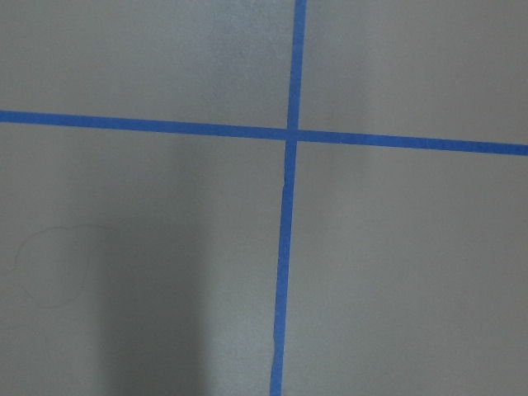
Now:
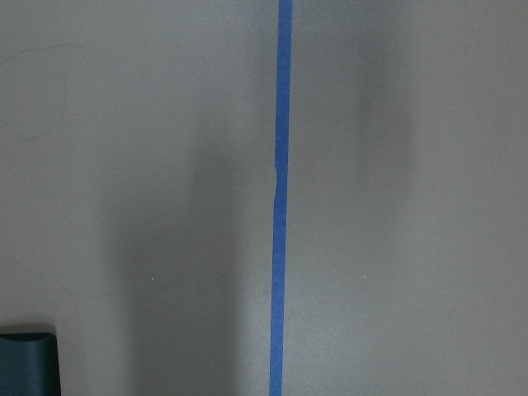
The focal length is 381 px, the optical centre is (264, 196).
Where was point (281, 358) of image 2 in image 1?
out of view
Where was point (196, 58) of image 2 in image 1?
[209, 242]
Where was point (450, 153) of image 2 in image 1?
[419, 330]
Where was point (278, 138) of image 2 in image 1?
[277, 313]
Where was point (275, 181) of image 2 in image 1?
[273, 350]
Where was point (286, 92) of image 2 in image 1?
[285, 274]
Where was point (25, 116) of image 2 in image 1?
[48, 287]
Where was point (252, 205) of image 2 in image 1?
[252, 372]
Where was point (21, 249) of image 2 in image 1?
out of view
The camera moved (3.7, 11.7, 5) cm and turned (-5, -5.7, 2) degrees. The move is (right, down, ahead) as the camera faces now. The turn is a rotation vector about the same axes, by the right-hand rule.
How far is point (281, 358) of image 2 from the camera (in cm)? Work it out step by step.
In image 1: out of view, so can't triangulate
Depth ~ 30.1 cm
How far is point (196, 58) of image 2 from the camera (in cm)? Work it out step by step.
In image 1: (209, 242)
Lens distortion: small
Corrected for the turn = (209, 242) rotated by (5, 5.7, -2) degrees = (249, 209)
Parallax in y = 209 - 58 = 151 px
Pixels from centre = 209 - 196 = 13 px
Depth = (focal length * move down - pixels from centre * move ahead) / parallax = (381 * 11.7 - 13 * 5) / 151 = (4457.7 - 65) / 151 = 4392.7 / 151 = 29.1 cm
